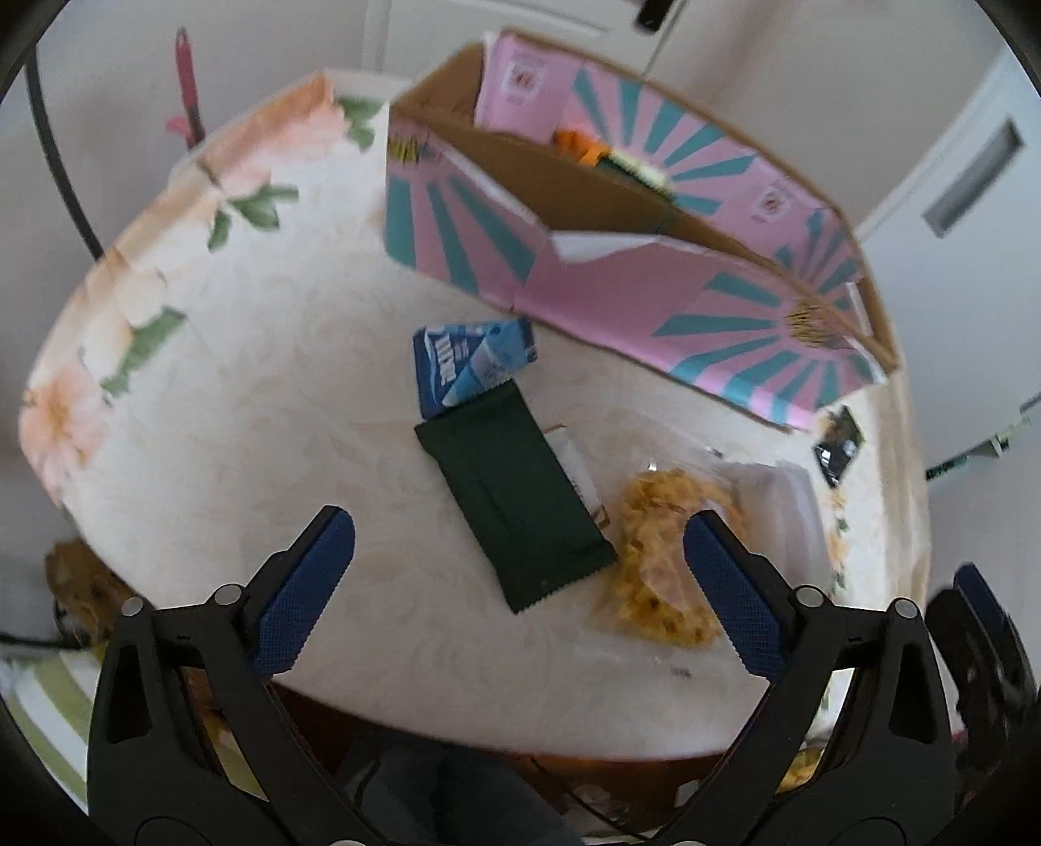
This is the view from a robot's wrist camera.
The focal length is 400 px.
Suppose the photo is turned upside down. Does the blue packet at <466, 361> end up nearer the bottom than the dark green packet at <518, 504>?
Yes

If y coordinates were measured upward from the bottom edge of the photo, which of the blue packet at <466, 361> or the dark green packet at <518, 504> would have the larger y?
The blue packet

